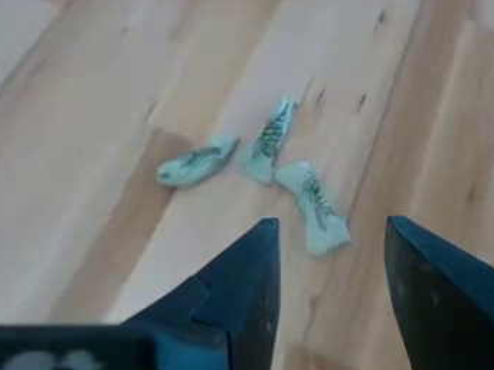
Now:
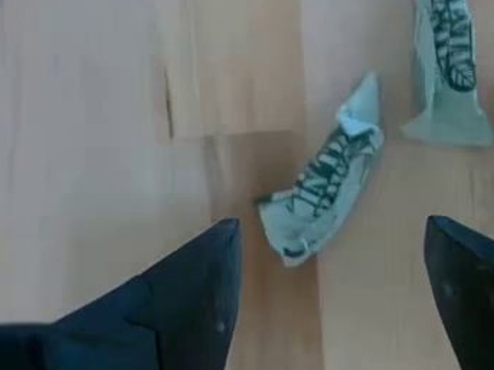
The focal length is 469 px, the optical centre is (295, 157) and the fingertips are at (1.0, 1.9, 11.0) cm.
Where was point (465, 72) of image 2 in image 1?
[271, 149]
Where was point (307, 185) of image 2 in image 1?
[184, 156]
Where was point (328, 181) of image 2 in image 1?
[194, 157]
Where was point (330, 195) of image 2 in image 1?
[191, 162]
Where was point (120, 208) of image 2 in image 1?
[105, 136]
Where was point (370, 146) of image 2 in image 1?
[220, 154]
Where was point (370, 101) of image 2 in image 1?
[229, 142]
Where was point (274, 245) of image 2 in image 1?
[158, 172]
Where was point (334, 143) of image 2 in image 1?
[205, 147]
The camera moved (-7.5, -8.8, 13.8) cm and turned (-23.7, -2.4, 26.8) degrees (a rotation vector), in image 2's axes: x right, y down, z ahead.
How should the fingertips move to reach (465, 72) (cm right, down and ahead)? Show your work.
Same point in image 1: (271, 149)
Lens distortion: small
With the camera's turn undone = (271, 149) rotated by (23.7, 2.4, -26.8) degrees = (240, -42)
Parallax in x = 240 - 465 = -225 px
Pixels from centre = 240 - 295 = -55 px
Depth = (focal length * move right - pixels from centre * move ahead) / parallax = (469 * (-7.5) - (-55) * 13.8) / (-225) = (-3517.5 - (-759)) / (-225) = -2758.5 / (-225) = 12.3 cm
Right of the camera = (x - centre x) * depth / focal length = (465 - 295) * 12.3 / 469 = 4.5 cm
Down from the camera = (y - centre y) * depth / focal length = (72 - 157) * 12.3 / 469 = -2.2 cm
Offset = (right, down, depth) - fingertips = (4.5, -2.2, 12.3) - (1.0, 1.9, 11.0) = (3.5, -4.1, 1.3) cm
Between the fingers? no
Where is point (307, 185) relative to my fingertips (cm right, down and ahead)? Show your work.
Same point in image 1: (184, 156)
Lens distortion: small
With the camera's turn undone = (184, 156) rotated by (23.7, 2.4, -26.8) degrees = (163, 10)
Parallax in y = 10 - 185 = -175 px
Pixels from centre = 10 - 157 = -147 px
Depth = (focal length * move down - pixels from centre * move ahead) / parallax = (469 * (-8.8) - (-147) * 13.8) / (-175) = (-4127.2 - (-2028.6)) / (-175) = -2098.6 / (-175) = 12.0 cm
Right of the camera = (x - centre x) * depth / focal length = (307 - 295) * 12.0 / 469 = 0.3 cm
Down from the camera = (y - centre y) * depth / focal length = (185 - 157) * 12.0 / 469 = 0.7 cm
Offset = (right, down, depth) - fingertips = (0.3, 0.7, 12.0) - (1.0, 1.9, 11.0) = (-0.7, -1.2, 1.0) cm
Between the fingers? maybe
